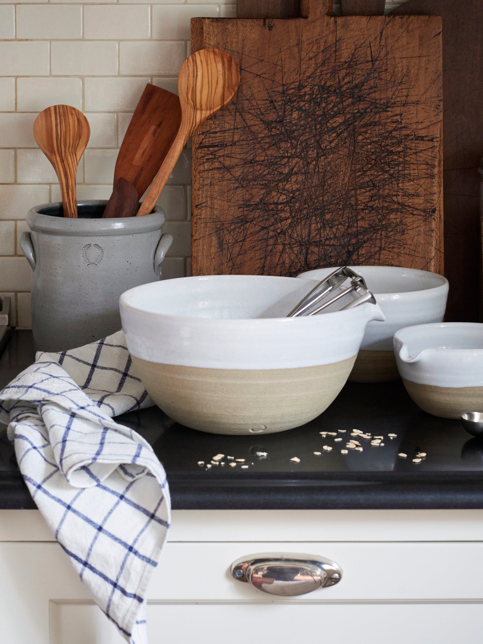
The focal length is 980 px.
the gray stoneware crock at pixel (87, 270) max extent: 23 cm.
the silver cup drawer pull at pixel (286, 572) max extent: 10 cm.
